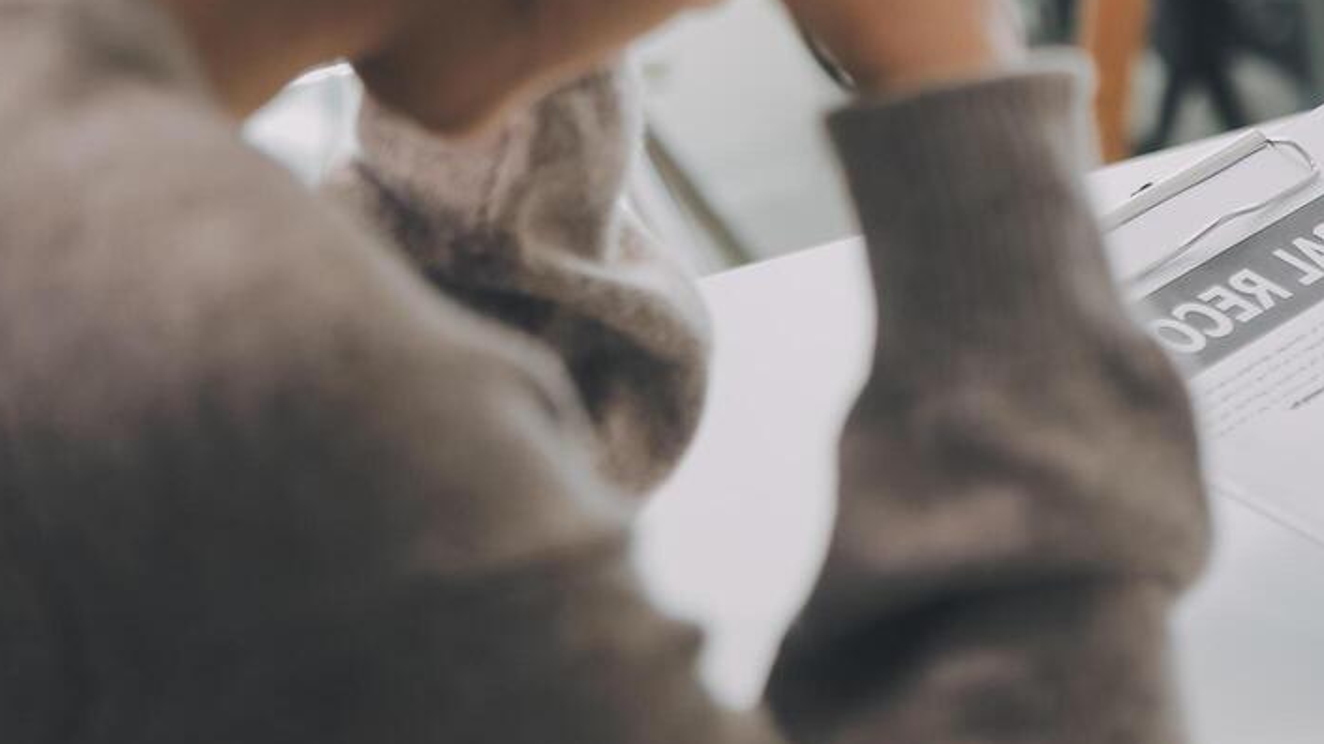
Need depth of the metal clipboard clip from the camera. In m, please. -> ~1.28 meters.
